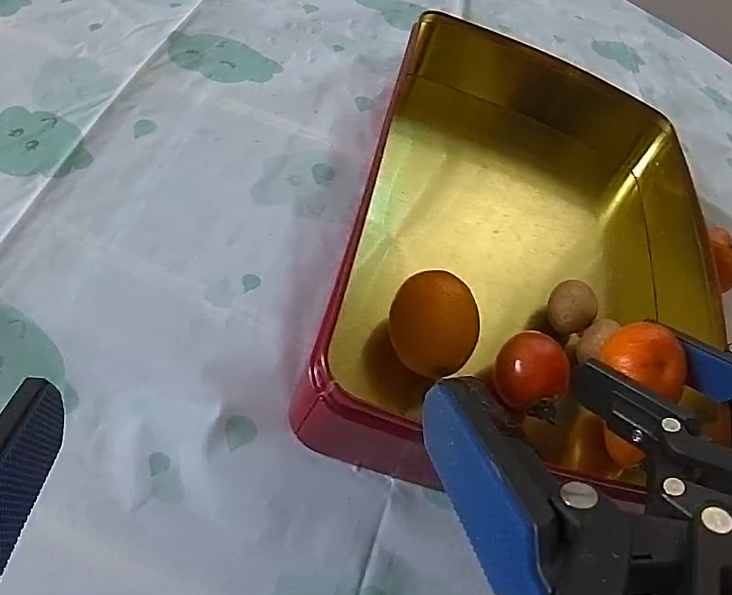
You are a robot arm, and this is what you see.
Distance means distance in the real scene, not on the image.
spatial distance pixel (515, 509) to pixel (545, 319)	178 millimeters
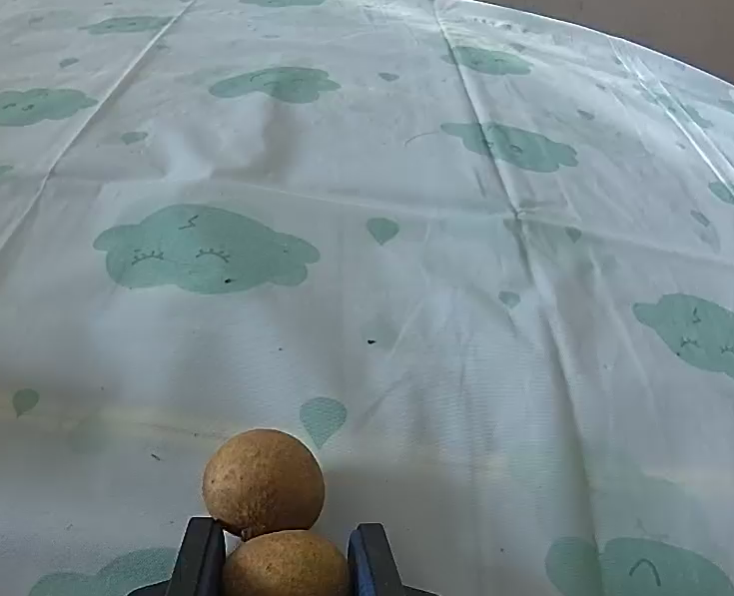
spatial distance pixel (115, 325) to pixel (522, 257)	139 millimeters
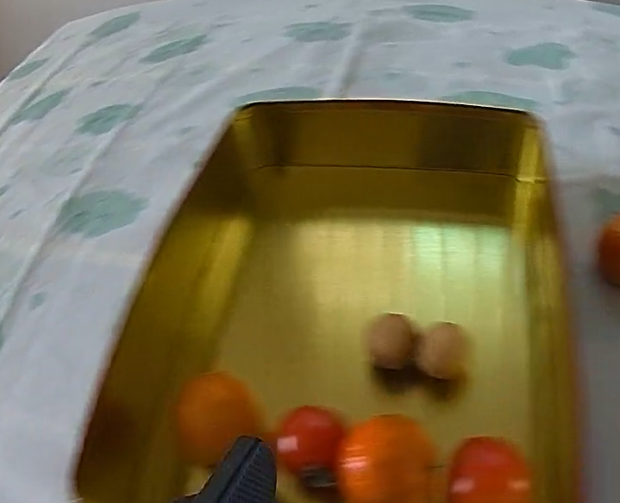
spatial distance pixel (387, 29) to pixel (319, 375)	357 millimeters
